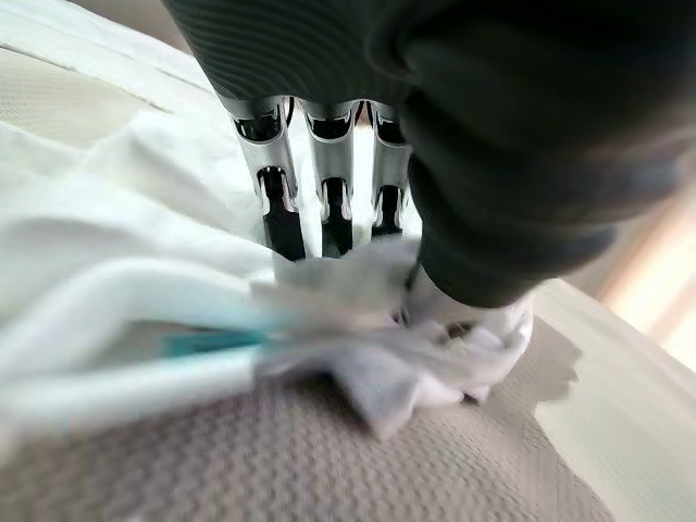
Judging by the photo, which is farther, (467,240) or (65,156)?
(65,156)

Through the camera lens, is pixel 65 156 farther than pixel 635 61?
Yes

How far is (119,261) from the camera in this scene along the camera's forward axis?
104 millimetres

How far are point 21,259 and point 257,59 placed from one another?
0.331 ft

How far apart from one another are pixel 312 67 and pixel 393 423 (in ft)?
0.314

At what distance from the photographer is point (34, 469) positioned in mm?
67

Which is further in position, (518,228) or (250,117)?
(250,117)

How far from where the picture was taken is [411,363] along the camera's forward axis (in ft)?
0.383

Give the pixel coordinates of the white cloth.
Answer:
(359,325)

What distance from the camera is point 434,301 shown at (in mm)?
118

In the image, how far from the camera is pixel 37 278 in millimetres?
108

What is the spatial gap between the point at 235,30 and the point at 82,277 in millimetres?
78

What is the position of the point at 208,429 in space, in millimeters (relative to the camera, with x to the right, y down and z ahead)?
(-37, 37, 85)

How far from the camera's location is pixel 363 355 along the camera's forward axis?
109mm

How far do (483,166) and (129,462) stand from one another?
9.6 cm

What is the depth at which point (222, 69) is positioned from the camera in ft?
0.283

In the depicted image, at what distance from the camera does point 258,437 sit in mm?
87

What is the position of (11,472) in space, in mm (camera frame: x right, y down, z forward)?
(-68, 38, 66)
